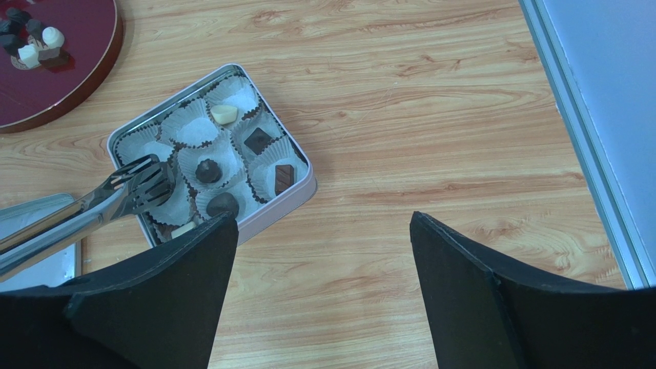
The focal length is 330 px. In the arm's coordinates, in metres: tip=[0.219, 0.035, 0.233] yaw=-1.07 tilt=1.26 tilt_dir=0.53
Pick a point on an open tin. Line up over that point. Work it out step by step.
Open tin: at (307, 192)
Spot straight below the gripper: (342, 275)
Error right in the picture ≈ -0.037 m
Error up in the picture ≈ 0.087 m
Picture right, in the arm's axes = (cos(yaw), sin(yaw)) = (cos(-1.07), sin(-1.07)) = (0.480, -0.877)
Picture up, in the arm's axes = (-sin(yaw), cos(yaw)) = (0.877, 0.480)
Move = error right × picture right + error up × picture up = -0.037 × (0.480, -0.877) + 0.087 × (0.877, 0.480) = (0.059, 0.074) m
Target = tip + move = (0.219, 0.035) + (0.059, 0.074) = (0.278, 0.109) m
Distance to move = √(0.059² + 0.074²) = 0.095 m
Lined up already (within 0.02 m)? 0.095 ≥ 0.02, so no
